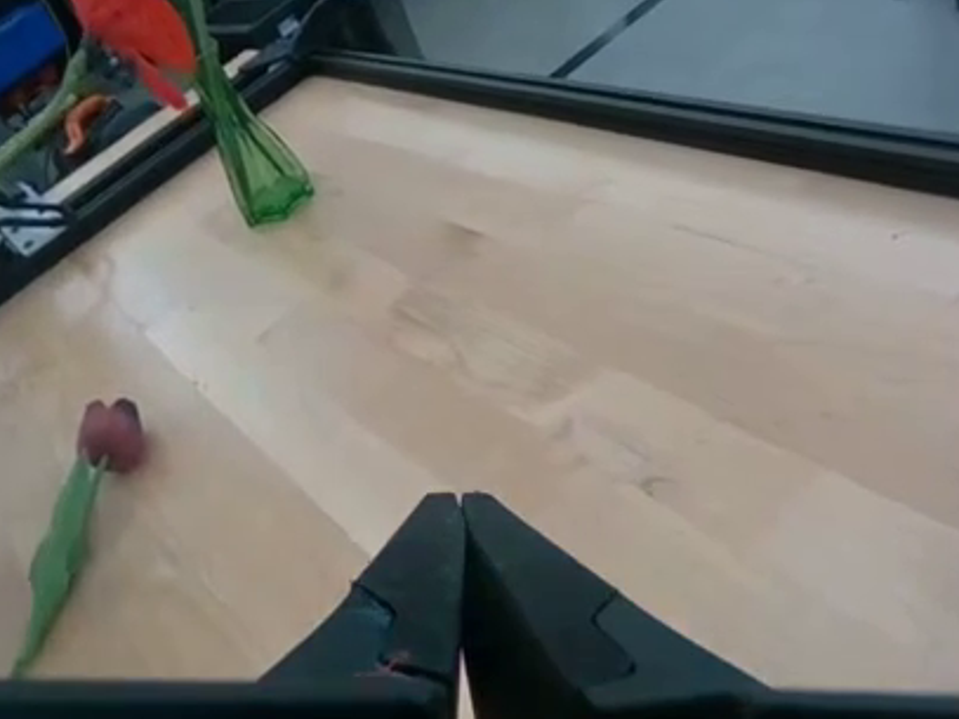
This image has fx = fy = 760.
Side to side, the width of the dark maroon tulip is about 3.7cm.
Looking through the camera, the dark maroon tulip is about 43.6cm away.
